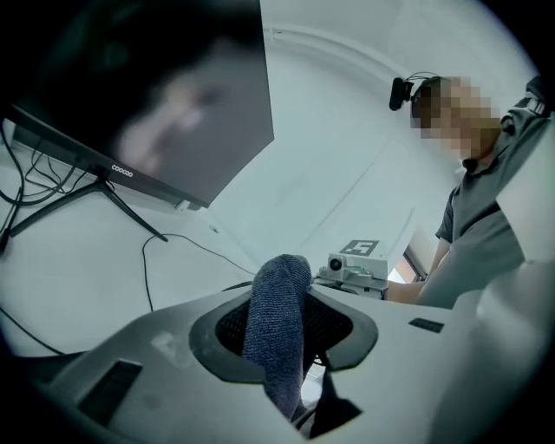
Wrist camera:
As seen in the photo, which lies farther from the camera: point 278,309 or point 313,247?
Point 313,247, I'd say.
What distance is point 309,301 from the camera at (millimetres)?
Its depth is about 84 mm.
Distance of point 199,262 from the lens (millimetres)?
The depth is 343 mm.
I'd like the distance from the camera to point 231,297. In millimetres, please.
Roughly 79 mm.
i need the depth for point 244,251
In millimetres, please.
Its depth is about 761 mm.
